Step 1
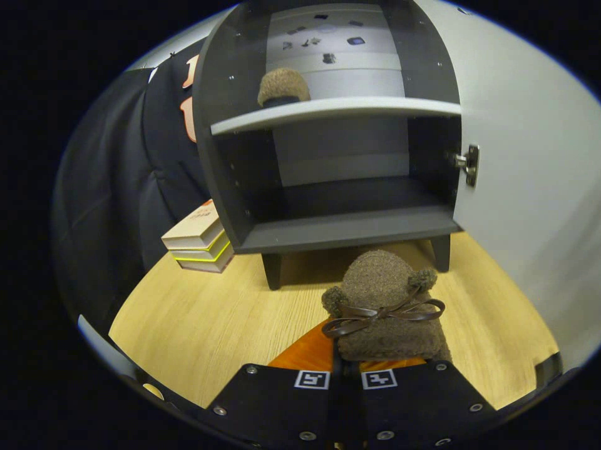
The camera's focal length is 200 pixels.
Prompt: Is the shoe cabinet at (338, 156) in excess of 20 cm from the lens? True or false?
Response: True.

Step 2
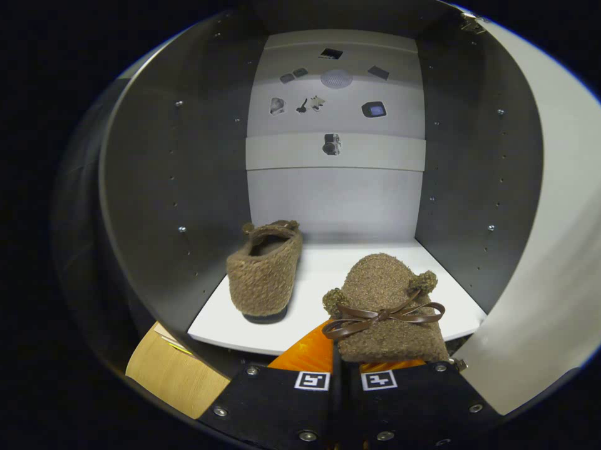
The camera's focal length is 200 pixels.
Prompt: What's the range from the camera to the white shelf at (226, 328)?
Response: 18.9 cm.

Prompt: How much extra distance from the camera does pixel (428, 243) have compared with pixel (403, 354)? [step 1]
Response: 28.4 cm.

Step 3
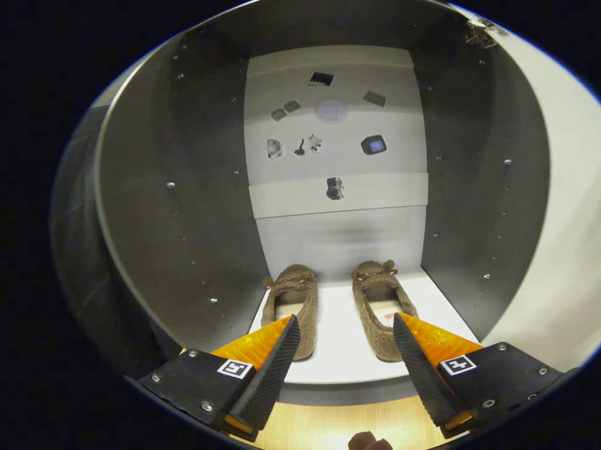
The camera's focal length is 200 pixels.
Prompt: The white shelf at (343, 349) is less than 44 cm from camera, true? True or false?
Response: True.

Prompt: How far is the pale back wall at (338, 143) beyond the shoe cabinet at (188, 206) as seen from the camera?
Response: 12.9 cm.

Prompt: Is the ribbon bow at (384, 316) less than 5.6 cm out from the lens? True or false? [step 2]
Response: False.

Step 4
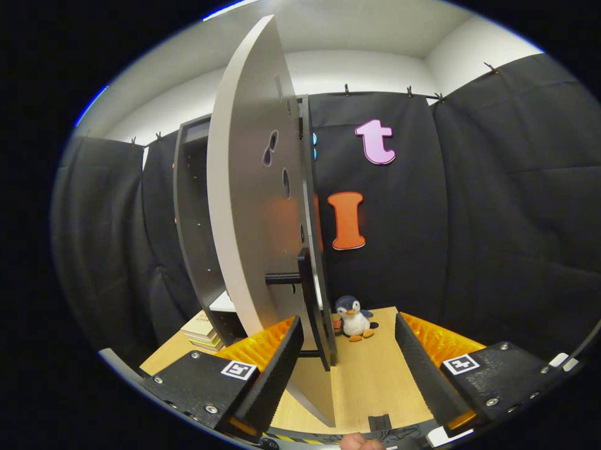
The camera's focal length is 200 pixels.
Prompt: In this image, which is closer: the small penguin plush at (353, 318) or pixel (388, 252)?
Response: The small penguin plush at (353, 318).

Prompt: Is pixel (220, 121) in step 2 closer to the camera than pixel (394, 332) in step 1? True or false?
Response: False.

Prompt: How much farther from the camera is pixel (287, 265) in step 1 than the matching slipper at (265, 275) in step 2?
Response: 22.3 cm.

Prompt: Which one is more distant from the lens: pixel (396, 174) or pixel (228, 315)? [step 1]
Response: Pixel (396, 174).

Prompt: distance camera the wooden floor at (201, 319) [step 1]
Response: 31.2 cm.

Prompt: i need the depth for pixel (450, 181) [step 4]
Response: 81.7 cm.

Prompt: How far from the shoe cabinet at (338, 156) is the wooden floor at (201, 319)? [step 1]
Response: 48.6 cm.

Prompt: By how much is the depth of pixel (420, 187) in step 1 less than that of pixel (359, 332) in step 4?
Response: 27.7 cm.

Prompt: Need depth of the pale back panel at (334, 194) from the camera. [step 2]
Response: 36.5 cm.

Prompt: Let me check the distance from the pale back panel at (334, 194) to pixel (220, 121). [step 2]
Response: 24.6 cm.

